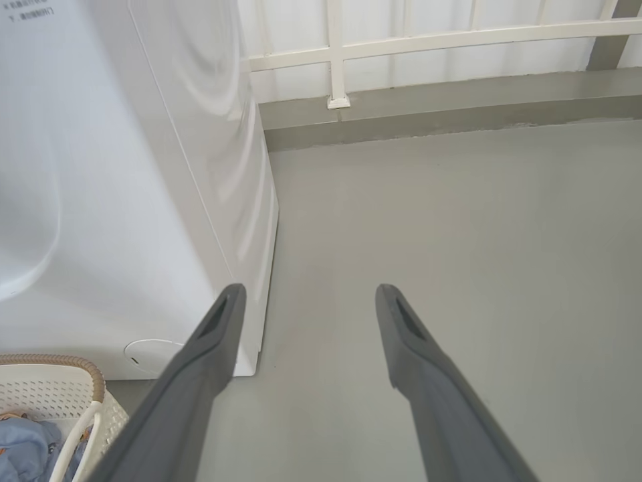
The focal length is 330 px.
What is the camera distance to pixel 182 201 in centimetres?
26.3

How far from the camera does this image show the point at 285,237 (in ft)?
2.236

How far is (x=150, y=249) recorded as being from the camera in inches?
10.96

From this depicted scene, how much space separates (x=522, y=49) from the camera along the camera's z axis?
100.8 cm

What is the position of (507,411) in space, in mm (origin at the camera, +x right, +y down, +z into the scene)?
(225, 206, 409)

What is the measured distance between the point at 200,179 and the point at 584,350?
531 mm

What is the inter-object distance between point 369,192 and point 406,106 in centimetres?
35.2

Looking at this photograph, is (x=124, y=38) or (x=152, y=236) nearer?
(x=124, y=38)

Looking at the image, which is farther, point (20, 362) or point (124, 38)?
point (20, 362)

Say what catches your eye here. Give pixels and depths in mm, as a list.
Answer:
- white railing (441, 41): 883 mm
- grey post (607, 53): 1017 mm
- pale ribbed wall (441, 69): 1041 mm

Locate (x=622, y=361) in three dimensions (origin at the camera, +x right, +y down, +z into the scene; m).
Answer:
(0.394, 0.157, 0.441)

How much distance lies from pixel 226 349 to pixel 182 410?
1.9cm

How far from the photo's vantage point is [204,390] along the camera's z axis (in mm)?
68

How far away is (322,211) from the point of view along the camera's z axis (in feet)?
2.425

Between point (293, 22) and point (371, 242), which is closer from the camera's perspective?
point (371, 242)

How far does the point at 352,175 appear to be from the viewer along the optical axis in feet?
2.737

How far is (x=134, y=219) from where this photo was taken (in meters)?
0.256

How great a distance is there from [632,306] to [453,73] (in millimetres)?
831
